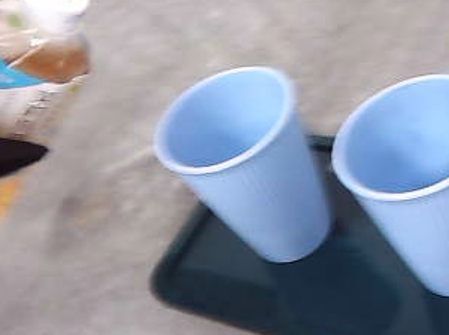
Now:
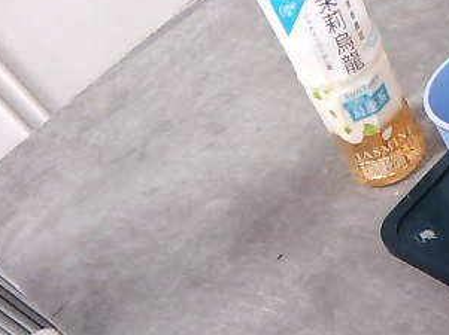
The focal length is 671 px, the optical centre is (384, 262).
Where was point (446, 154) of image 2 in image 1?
[199, 195]
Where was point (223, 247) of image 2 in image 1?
out of view
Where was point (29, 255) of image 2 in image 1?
out of view
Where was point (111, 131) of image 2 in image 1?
out of view
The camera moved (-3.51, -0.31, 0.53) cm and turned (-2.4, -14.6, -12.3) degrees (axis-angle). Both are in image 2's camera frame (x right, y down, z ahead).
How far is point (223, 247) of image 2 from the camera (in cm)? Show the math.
In image 1: out of view, so can't triangulate
Depth by eye ≈ 54.7 cm
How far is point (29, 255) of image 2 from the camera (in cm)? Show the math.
In image 1: out of view, so can't triangulate
Depth by eye ≈ 64.2 cm
